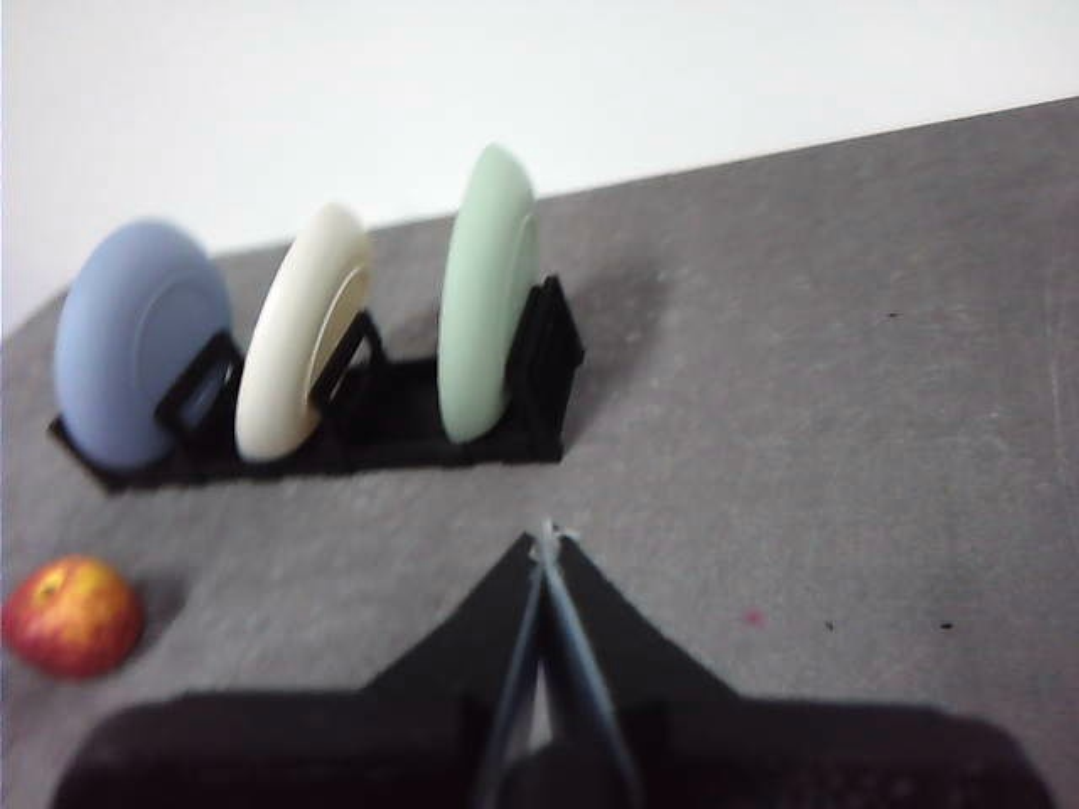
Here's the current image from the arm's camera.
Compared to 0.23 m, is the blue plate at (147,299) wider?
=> No.
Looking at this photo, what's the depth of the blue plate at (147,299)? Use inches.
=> I'd estimate 20.9 in.
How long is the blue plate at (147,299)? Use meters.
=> I'd guess 0.173 m.
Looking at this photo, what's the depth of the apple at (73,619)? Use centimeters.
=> It's 45.2 cm away.
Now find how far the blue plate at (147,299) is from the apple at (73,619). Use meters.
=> I'd say 0.215 m.
